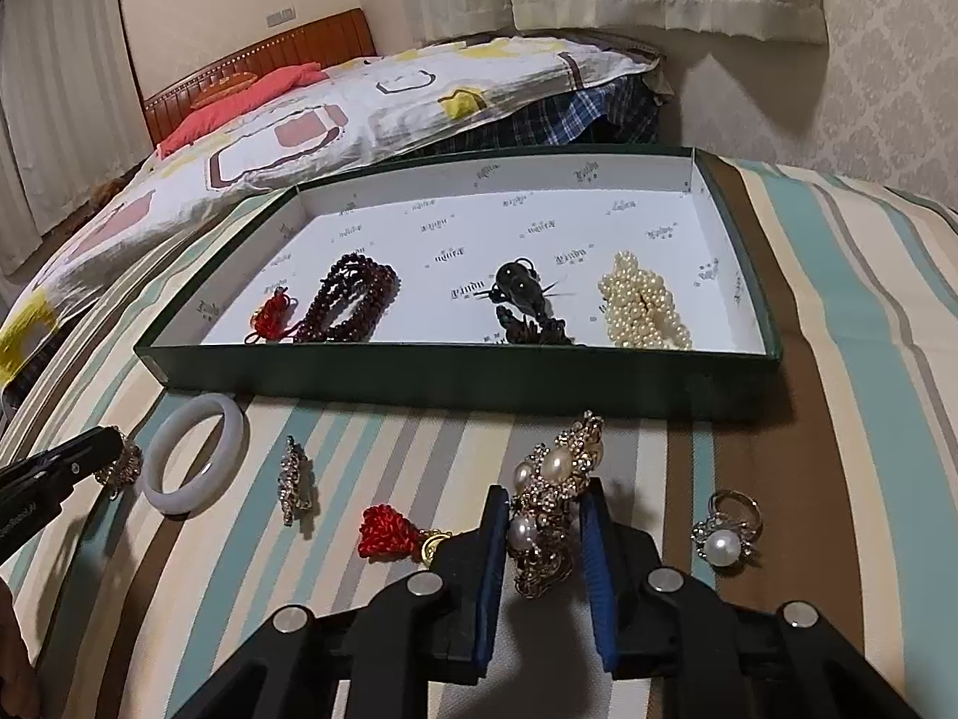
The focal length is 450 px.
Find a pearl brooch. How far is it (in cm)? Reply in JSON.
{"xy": [552, 502], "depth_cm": 10.8}
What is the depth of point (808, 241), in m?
0.234
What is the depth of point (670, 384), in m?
0.143
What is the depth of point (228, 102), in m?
1.370
